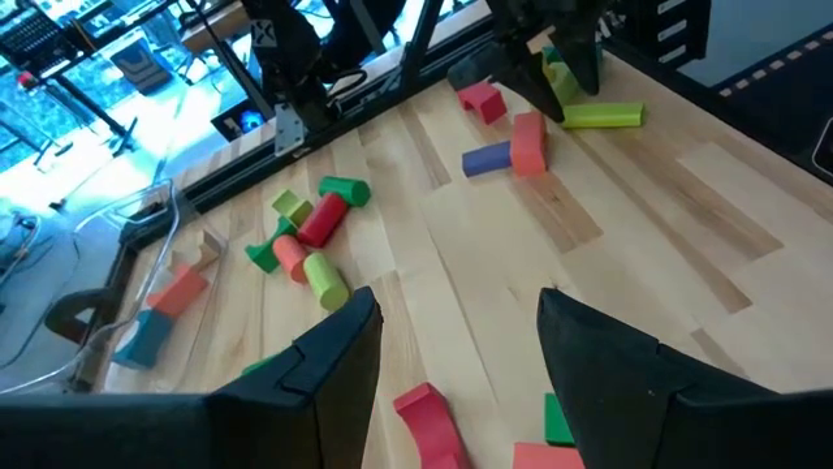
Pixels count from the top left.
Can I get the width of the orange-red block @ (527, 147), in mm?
The orange-red block @ (527, 147): about 32 mm.

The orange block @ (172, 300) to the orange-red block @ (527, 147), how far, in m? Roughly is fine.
My estimate is 0.44 m.

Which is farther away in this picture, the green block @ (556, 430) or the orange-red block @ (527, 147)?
The orange-red block is farther.

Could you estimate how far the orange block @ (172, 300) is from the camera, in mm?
Close to 502 mm.

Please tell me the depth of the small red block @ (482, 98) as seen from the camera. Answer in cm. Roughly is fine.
Maybe 48 cm.

